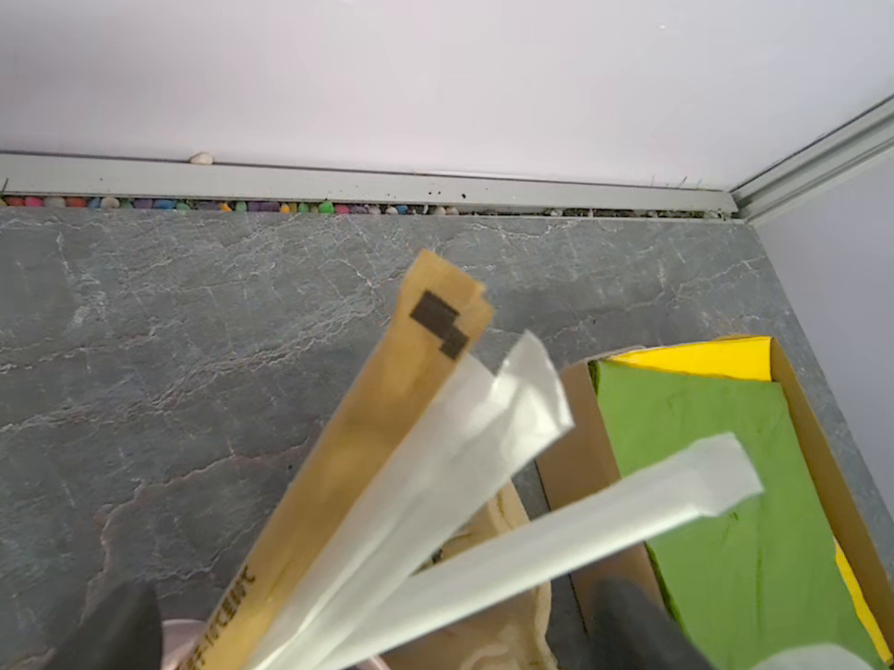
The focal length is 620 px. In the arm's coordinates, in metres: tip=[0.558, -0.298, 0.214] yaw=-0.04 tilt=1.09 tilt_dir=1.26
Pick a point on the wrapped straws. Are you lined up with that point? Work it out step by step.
Wrapped straws: pixel (426, 487)
Where the gripper would land, going straight down: (250, 641)
Offset right in the picture ≈ 0.015 m
Offset up in the picture ≈ 0.021 m
Picture right, in the arm's axes = (cos(yaw), sin(yaw)) = (cos(-0.04), sin(-0.04)) = (0.999, -0.040)
Picture up, in the arm's axes = (-sin(yaw), cos(yaw)) = (0.040, 0.999)
Move = offset right × picture right + offset up × picture up = 0.015 × (0.999, -0.040) + 0.021 × (0.040, 0.999) = (0.016, 0.020) m
New position = tip + move = (0.558, -0.298) + (0.016, 0.020) = (0.574, -0.278) m
Length of the move = √(0.016² + 0.020²) = 0.026 m
Lined up (within 0.02 m)? 0.026 ≥ 0.02, so no
